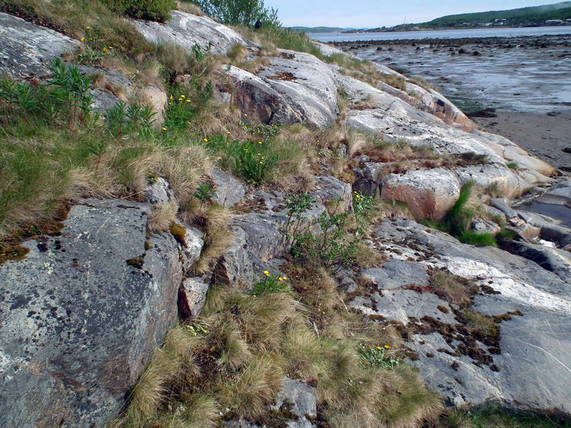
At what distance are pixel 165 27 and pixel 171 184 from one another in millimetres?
6149

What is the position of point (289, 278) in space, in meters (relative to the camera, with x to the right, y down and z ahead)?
(0.05, 0.78, 4.16)

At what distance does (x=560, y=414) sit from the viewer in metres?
3.16

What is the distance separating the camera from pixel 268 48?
34.3 feet

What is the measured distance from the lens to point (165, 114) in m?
5.43

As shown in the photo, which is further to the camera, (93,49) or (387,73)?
(387,73)

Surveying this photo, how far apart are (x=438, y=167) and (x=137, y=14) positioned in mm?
7656

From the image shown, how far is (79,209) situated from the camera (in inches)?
113

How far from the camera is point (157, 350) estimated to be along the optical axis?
2.75m

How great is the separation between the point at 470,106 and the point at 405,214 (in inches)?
687

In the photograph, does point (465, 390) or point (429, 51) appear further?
point (429, 51)

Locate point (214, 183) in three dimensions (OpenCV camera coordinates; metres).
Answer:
(-0.90, -0.39, 4.38)

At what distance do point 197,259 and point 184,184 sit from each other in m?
0.90

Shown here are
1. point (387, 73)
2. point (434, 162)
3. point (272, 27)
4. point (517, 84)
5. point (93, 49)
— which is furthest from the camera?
point (517, 84)

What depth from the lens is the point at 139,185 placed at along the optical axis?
3.40 meters

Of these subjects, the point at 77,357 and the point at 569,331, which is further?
the point at 569,331

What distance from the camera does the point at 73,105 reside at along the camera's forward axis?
11.8 ft

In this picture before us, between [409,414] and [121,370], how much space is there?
2310 mm

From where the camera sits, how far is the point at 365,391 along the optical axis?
9.78 feet

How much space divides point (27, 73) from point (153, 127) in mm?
1699

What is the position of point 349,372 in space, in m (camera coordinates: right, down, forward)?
(0.58, 1.43, 3.11)

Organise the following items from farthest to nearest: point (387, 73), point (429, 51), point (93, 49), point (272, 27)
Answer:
1. point (429, 51)
2. point (387, 73)
3. point (272, 27)
4. point (93, 49)

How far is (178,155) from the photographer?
4.06m
